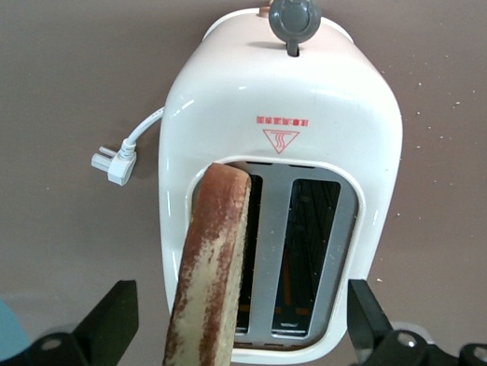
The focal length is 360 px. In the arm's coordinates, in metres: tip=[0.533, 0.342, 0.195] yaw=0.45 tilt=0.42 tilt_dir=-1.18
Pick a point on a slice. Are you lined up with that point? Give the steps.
Slice: pixel (200, 341)
Going straight down, the gripper lands at: (244, 272)
Offset right in the picture ≈ -0.011 m
Offset up in the picture ≈ 0.019 m (as if seen from straight overhead; perspective puts the point's pixel below the landing spot)
Picture right, in the arm's axes = (cos(yaw), sin(yaw)) = (cos(0.45), sin(0.45)) = (0.900, 0.435)
Picture up, in the arm's axes = (-sin(yaw), cos(yaw)) = (-0.435, 0.900)
Move = offset right · picture right + offset up · picture up = -0.011 · (0.900, 0.435) + 0.019 · (-0.435, 0.900) = (-0.018, 0.012) m
Target = tip + move = (0.533, 0.342) + (-0.018, 0.012) = (0.515, 0.354) m
Length of the move = √((-0.018)² + 0.012²) = 0.022 m
Lined up (within 0.02 m)? 0.022 ≥ 0.02, so no
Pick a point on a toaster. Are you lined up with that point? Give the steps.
Toaster: pixel (276, 98)
Going straight down, the gripper lands at: (244, 272)
Offset right in the picture ≈ 0.016 m
Offset up in the picture ≈ 0.076 m
Picture right, in the arm's axes = (cos(yaw), sin(yaw)) = (cos(0.45), sin(0.45)) = (0.900, 0.435)
Picture up, in the arm's axes = (-sin(yaw), cos(yaw)) = (-0.435, 0.900)
Move = offset right · picture right + offset up · picture up = 0.016 · (0.900, 0.435) + 0.076 · (-0.435, 0.900) = (-0.019, 0.075) m
Target = tip + move = (0.533, 0.342) + (-0.019, 0.075) = (0.514, 0.417) m
Length of the move = √((-0.019)² + 0.075²) = 0.077 m
Lined up (within 0.02 m)? 0.077 ≥ 0.02, so no
